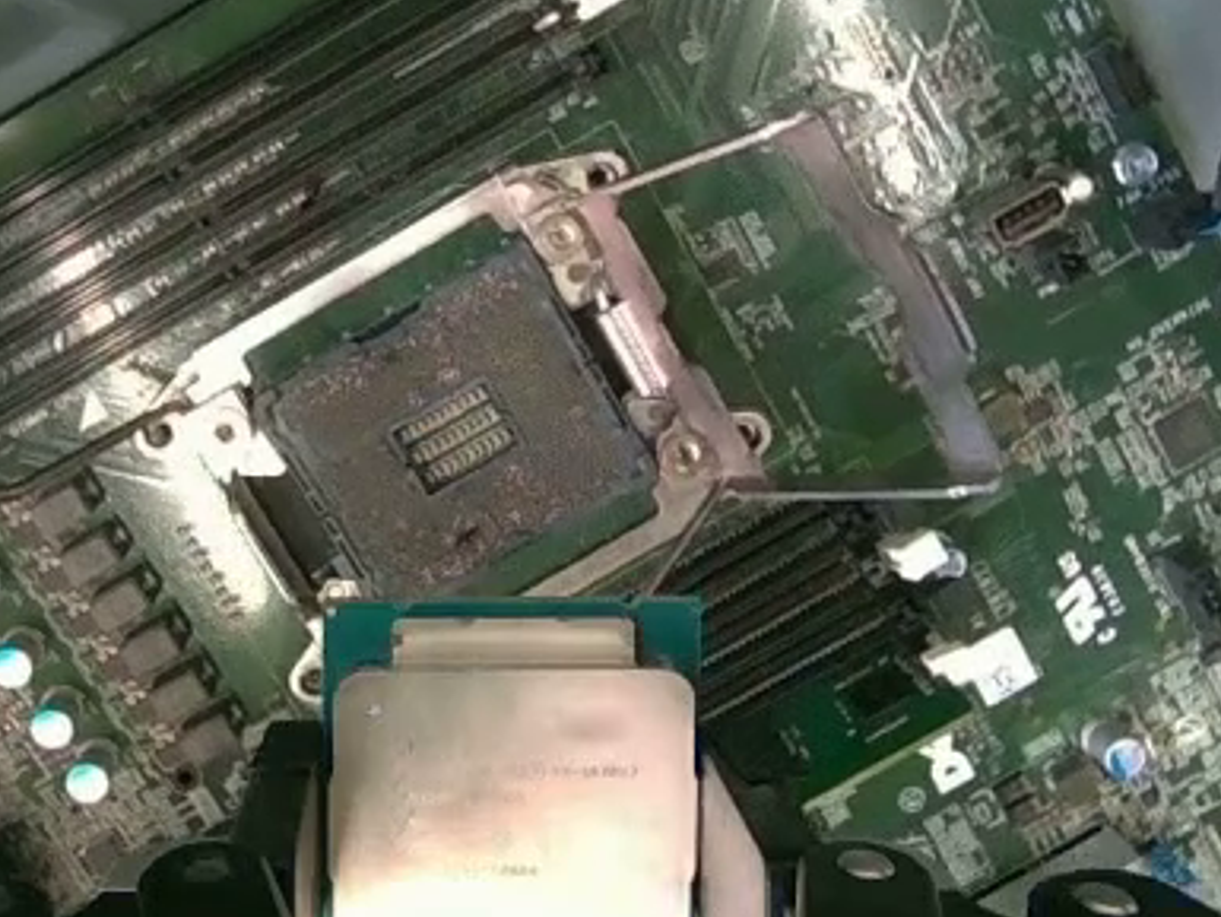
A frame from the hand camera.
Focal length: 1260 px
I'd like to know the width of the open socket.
Roughly 6.8 cm.

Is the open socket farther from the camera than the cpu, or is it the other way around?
It's the open socket.

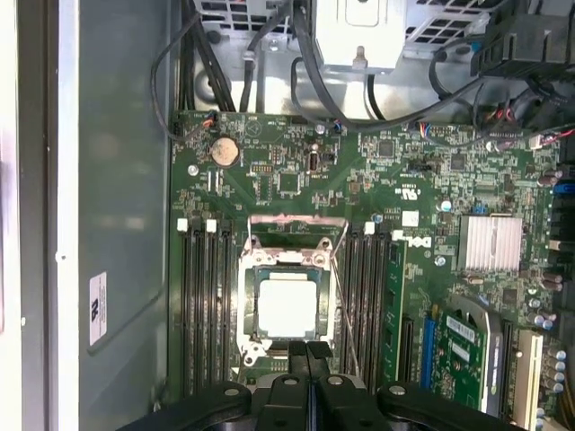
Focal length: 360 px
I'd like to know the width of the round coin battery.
Roughly 2.1 cm.

